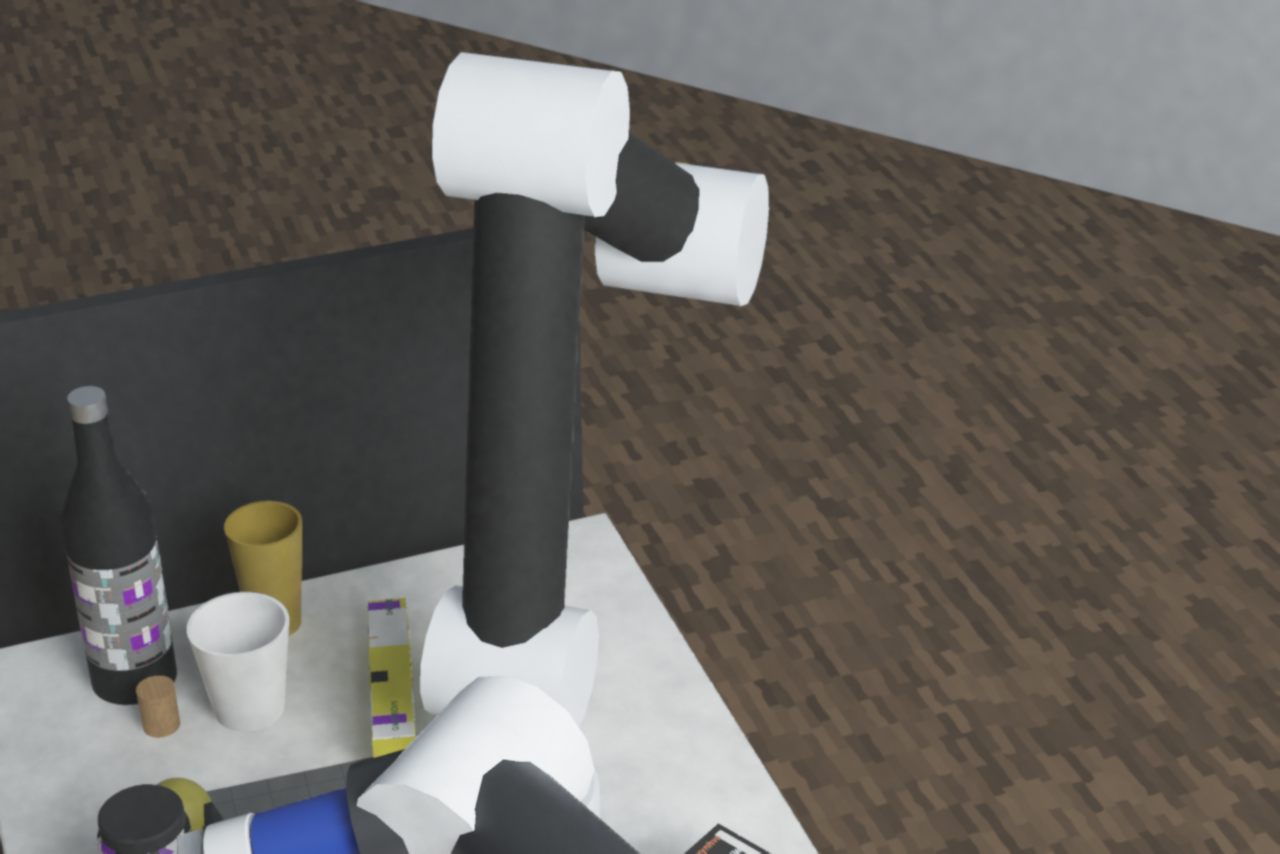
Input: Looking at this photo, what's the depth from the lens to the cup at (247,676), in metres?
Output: 1.82 meters
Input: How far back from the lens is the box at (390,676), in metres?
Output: 1.85 meters
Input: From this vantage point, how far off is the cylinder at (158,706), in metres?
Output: 1.84 meters
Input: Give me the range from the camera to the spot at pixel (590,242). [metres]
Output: 4.04 meters
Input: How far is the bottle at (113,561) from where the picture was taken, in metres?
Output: 1.81 meters
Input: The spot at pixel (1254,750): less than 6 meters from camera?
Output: yes
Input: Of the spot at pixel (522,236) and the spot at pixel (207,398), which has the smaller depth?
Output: the spot at pixel (522,236)
